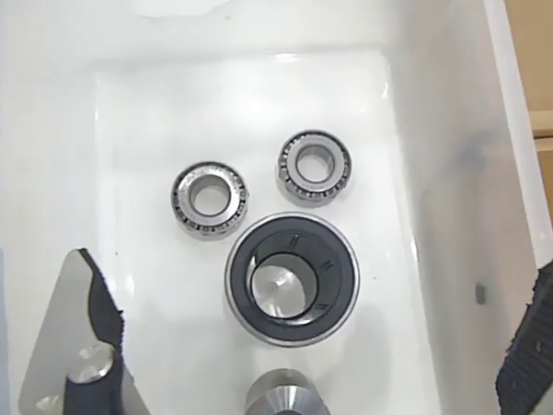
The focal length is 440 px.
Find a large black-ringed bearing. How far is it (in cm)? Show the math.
Location: (314, 241)
Edge pixels: (225, 280), (358, 280)
Size in pixels = 358 - 225 = 133 px
Physical size ≈ 5.0 cm
Depth = focal length · physical size / size in pixels = 440 · 5.0 / 133 = 16.5 cm
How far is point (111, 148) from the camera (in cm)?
23.5
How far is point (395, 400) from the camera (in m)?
0.229
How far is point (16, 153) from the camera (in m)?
0.163
